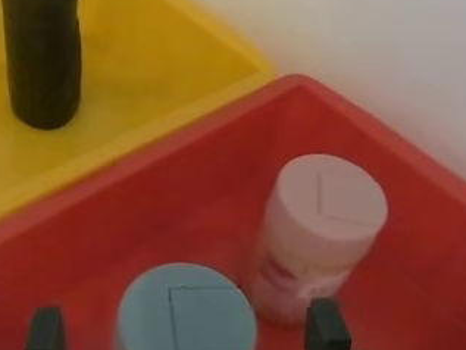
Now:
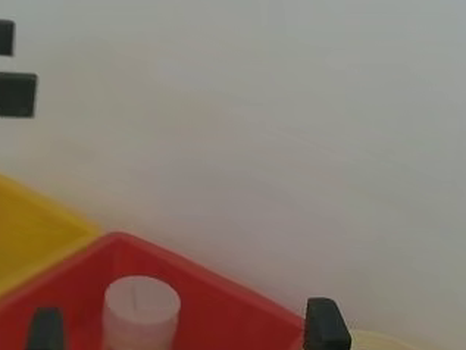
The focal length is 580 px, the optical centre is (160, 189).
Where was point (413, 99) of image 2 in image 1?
out of view
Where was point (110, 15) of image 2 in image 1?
out of view
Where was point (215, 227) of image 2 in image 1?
[446, 89]
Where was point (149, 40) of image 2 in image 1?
out of view
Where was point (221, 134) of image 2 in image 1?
out of view
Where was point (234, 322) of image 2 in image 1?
[450, 238]
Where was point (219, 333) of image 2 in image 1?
[422, 245]
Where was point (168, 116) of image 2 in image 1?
out of view
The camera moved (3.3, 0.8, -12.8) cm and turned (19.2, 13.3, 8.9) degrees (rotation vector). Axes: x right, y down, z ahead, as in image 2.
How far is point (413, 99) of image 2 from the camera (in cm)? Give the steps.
In image 1: out of view, so can't triangulate
Depth ≈ 35.9 cm
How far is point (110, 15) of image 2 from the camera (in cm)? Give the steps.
In image 1: out of view, so can't triangulate
Depth ≈ 47.4 cm
